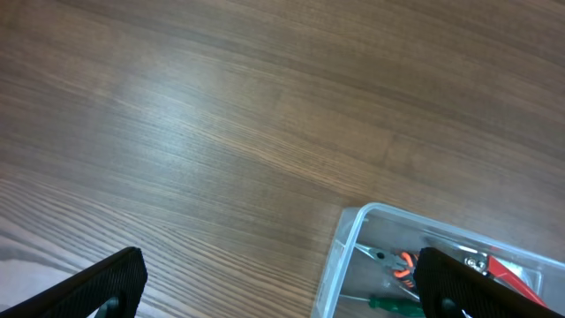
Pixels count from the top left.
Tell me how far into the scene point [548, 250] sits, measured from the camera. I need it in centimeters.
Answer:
Roughly 38.9 centimeters from the viewpoint.
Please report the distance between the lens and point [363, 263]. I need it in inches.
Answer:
Estimated at 14.6 inches.
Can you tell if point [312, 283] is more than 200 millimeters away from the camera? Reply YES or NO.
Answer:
YES
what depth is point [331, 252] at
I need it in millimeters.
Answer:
Depth: 369 millimeters.
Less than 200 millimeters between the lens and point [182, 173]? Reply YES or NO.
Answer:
NO
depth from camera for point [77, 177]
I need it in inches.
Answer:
Close to 14.1 inches.
